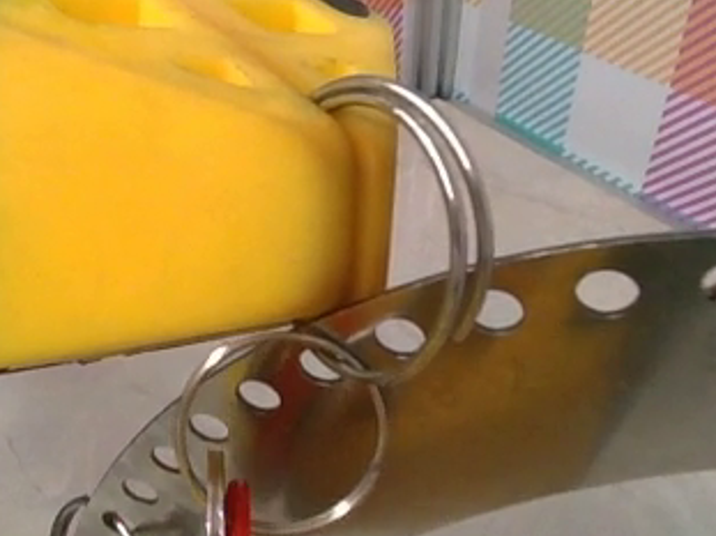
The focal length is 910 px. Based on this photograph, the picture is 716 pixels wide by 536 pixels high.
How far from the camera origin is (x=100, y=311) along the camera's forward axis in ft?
0.238

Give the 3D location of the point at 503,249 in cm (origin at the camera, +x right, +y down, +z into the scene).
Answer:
(10.2, -1.3, 67.5)

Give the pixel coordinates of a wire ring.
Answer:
(424, 208)

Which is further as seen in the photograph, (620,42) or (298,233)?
(620,42)

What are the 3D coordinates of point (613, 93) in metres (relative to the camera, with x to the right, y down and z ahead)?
(0.203, -0.141, 0.768)

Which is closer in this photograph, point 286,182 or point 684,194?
point 286,182

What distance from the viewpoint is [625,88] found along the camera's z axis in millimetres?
756

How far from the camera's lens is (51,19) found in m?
0.073

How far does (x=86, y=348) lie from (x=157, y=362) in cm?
49.6

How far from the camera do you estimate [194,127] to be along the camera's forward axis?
6.8 centimetres

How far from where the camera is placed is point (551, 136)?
83.8cm

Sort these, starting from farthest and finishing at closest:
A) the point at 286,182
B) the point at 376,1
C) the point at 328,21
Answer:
the point at 376,1
the point at 328,21
the point at 286,182

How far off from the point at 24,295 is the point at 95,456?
447 mm

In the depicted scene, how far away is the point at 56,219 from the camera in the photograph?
7.0 cm

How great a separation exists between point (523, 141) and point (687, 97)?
0.574ft

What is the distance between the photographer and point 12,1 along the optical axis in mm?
74

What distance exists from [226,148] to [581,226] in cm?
66.1

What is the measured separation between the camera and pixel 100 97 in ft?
0.223
